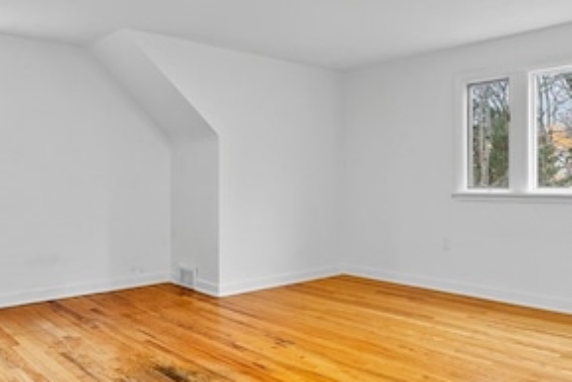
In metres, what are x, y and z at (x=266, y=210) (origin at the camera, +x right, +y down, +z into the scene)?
(-0.22, 0.20, 5.48)

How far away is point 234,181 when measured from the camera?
5.18 m

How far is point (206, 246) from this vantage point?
16.9 feet

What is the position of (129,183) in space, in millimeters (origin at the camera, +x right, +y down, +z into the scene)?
(-1575, -83, 5276)

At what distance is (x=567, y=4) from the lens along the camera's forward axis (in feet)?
12.9

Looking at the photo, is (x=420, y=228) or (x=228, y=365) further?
(x=420, y=228)

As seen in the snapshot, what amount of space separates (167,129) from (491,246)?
332cm

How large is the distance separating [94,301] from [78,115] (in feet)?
5.63

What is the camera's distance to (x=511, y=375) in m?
3.06

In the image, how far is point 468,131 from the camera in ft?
17.1

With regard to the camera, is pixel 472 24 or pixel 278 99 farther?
pixel 278 99

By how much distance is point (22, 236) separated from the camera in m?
4.58

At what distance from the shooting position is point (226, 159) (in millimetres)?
5115

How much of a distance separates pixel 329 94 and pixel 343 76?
0.30m

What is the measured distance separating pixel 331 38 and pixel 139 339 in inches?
118

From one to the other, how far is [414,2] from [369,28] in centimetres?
68

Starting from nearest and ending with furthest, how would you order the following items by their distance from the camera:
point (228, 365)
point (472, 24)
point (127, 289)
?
1. point (228, 365)
2. point (472, 24)
3. point (127, 289)

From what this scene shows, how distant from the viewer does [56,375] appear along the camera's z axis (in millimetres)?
2968

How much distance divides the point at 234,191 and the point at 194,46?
1406 mm

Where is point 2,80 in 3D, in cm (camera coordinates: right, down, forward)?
(-244, -95, 447)

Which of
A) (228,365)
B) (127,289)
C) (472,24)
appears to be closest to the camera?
(228,365)

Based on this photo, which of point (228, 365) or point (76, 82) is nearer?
point (228, 365)

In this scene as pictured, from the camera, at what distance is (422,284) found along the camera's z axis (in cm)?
545
